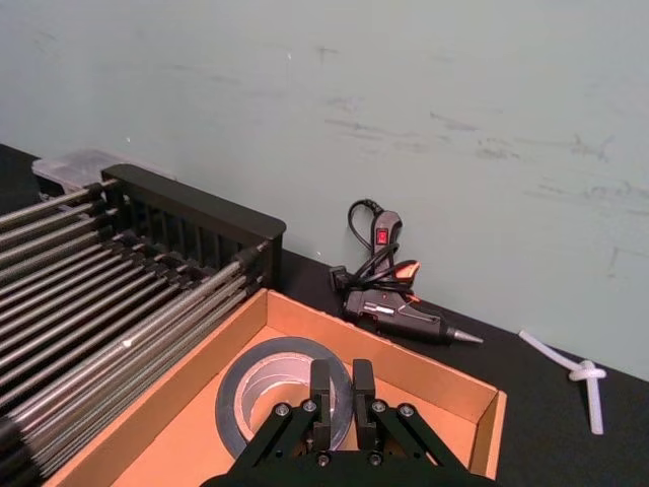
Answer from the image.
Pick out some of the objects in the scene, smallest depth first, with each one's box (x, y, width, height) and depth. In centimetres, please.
- metal rod: [18, 276, 228, 175]; 23.7 cm
- metal rod: [28, 290, 218, 175]; 25.3 cm
- orange cardboard box: [46, 290, 460, 197]; 26.3 cm
- metal rod: [0, 261, 133, 91]; 31.2 cm
- metal rod: [0, 180, 117, 51]; 33.2 cm
- metal rod: [0, 230, 101, 54]; 34.9 cm
- metal rod: [0, 249, 113, 73]; 36.5 cm
- metal rod: [0, 203, 94, 46]; 36.8 cm
- metal rod: [0, 217, 101, 50]; 37.1 cm
- metal rod: [0, 255, 123, 82]; 37.2 cm
- metal rod: [0, 244, 102, 53]; 38.6 cm
- clear plastic container: [32, 149, 143, 51]; 48.1 cm

